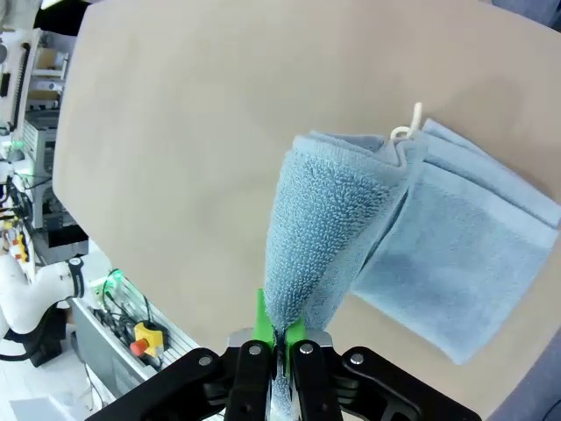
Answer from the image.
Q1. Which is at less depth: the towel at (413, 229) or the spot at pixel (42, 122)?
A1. The towel at (413, 229).

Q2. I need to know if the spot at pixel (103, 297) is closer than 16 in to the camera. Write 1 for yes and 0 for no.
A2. 0

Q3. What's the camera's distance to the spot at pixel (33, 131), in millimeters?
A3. Approximately 1381 mm.

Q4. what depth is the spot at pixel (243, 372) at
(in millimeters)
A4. Approximately 98 mm.

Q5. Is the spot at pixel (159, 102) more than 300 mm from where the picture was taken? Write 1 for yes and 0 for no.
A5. 1

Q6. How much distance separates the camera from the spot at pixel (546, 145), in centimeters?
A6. Approximately 22.2 cm.

